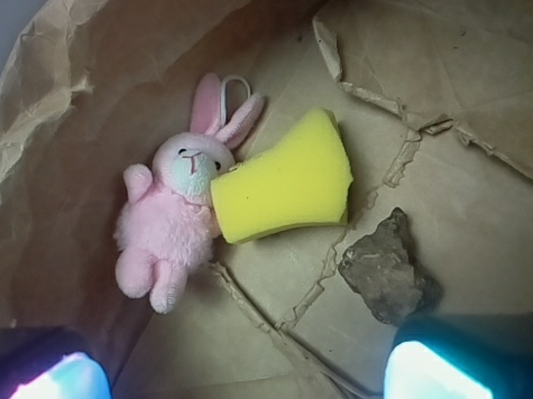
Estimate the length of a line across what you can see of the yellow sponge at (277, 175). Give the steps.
True size ≈ 5.2 cm
Edge pixels: (211, 187), (349, 163)
Size in pixels = √((349 - 211)² + (187 - 163)²) = 140 px
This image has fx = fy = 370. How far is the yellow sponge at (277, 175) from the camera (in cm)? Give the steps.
Distance from the camera = focal length × true size / size in pixels = 370 × 5.2 / 140 = 13.7 cm
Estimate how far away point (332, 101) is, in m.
0.162
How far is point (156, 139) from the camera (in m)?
0.169
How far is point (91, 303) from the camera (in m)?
0.172
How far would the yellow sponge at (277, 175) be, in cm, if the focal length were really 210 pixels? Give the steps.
Distance from the camera = focal length × true size / size in pixels = 210 × 5.2 / 140 = 7.8 cm
